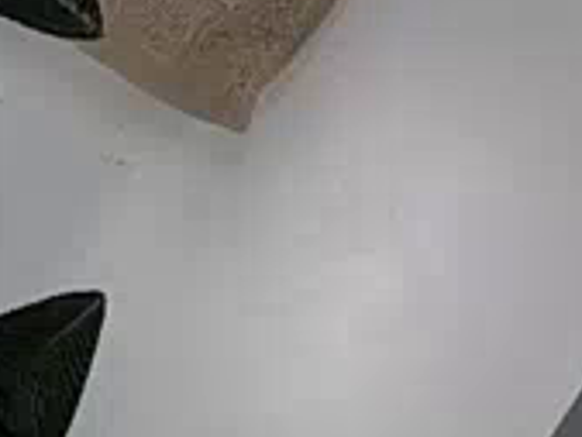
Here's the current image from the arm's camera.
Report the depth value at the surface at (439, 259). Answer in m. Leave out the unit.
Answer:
0.326
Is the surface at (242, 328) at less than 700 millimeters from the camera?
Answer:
yes
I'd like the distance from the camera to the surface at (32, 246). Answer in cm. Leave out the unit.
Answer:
27.4
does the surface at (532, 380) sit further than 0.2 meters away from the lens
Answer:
yes
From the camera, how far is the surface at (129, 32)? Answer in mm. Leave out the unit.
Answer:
245
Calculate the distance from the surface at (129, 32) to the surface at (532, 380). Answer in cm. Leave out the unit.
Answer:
26.0
